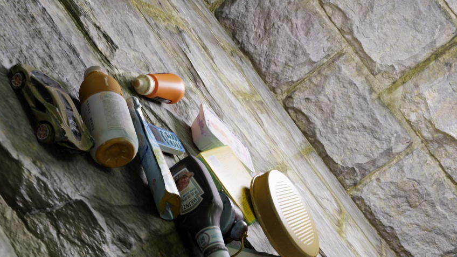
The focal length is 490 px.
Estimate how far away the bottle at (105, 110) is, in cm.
72.8
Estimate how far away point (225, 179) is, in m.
0.925
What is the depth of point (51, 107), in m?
0.620
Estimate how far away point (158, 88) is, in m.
1.001
